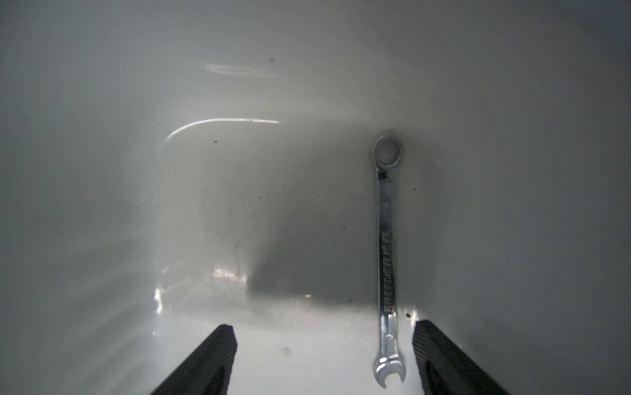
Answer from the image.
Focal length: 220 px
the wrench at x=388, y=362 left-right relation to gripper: right
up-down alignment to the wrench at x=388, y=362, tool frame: 0.040 metres down
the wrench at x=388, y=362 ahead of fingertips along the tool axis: 0.010 metres
